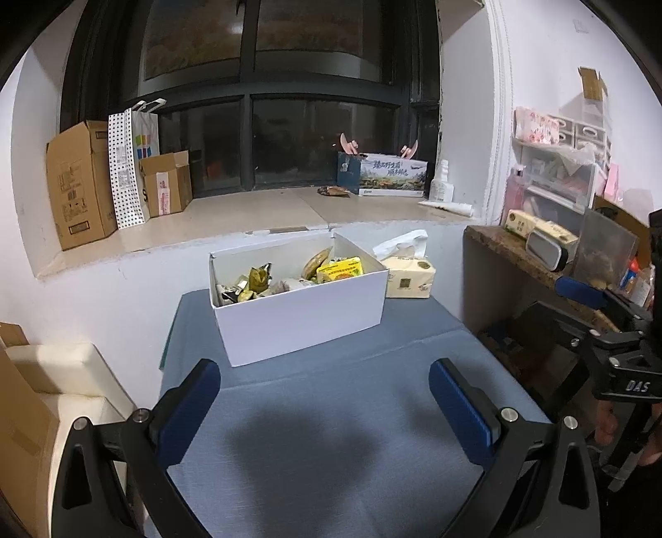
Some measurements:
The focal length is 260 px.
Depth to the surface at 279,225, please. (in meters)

The depth is 0.59 m.

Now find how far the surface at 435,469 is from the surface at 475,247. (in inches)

Roughly 30 in.

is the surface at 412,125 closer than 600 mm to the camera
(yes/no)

No.

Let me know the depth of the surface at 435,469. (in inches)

Estimated at 9 in.

